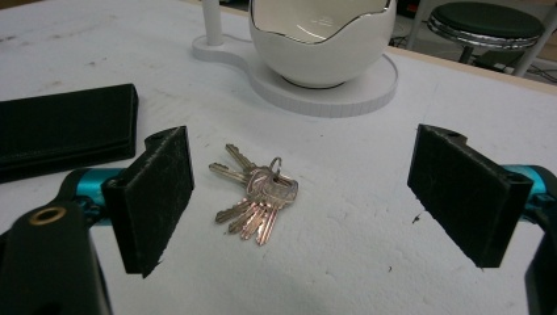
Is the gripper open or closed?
The gripper is open, with its two jaws spread wide apart.

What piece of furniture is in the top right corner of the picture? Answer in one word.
Stool

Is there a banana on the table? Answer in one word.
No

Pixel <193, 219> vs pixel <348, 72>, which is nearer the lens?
pixel <193, 219>

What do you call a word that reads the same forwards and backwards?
A word that reads the same in both directions is called a palindrome.

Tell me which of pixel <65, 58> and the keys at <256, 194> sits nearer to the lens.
keys at <256, 194>

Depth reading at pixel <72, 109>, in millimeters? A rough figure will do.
242

